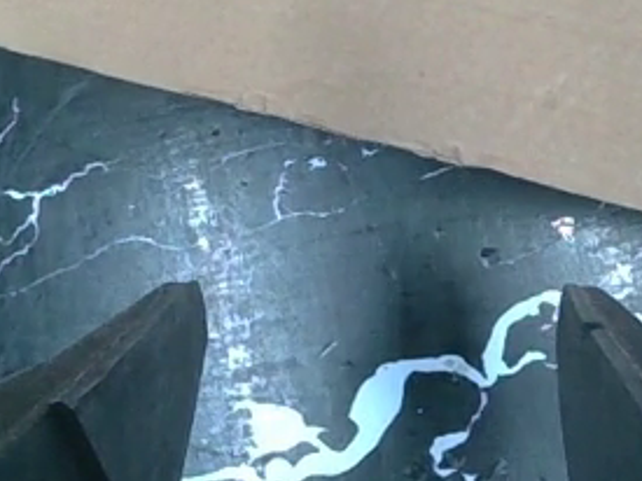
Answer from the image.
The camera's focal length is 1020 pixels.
1. Pixel (131, 267) vs pixel (73, 40): is the first one nearer the camera? Write 1 for yes and 0 for no.
0
2. Is pixel (199, 246) farther from the camera than pixel (365, 36)? Write 1 for yes and 0 for no.
1
3. distance from camera to pixel (260, 166)?
Roughly 26.7 centimeters from the viewpoint.
